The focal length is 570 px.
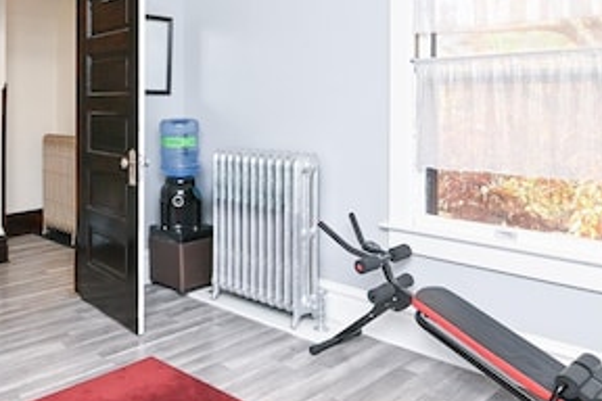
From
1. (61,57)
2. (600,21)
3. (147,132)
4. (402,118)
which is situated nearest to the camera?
(600,21)

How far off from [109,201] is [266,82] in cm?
136

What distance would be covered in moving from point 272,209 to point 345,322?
80 cm

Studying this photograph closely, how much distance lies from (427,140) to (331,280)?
108cm

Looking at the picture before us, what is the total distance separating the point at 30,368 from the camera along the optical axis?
9.50 feet

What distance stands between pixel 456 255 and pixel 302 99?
1.30m

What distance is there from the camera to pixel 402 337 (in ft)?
11.8

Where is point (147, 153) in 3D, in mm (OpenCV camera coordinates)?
(-1194, -358, 4303)

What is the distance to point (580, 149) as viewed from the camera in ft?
9.67

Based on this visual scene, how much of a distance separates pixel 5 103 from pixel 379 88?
375 cm

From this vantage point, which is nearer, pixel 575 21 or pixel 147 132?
pixel 575 21

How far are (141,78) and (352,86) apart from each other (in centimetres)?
128

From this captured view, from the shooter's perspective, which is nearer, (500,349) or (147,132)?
(500,349)

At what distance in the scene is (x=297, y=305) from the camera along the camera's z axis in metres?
3.74

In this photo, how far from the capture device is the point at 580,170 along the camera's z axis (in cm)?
297

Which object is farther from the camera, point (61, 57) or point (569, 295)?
point (61, 57)

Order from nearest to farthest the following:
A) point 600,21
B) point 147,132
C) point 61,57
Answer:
point 600,21, point 147,132, point 61,57

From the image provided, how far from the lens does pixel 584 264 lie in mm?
2994

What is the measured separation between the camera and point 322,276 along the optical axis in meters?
3.87

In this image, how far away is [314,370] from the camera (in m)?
3.21

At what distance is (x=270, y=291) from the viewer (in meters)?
3.86

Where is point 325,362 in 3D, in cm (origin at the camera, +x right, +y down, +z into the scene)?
(9, 83, 332)

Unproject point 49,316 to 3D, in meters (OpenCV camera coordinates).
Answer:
(-1.62, 0.75, 3.59)
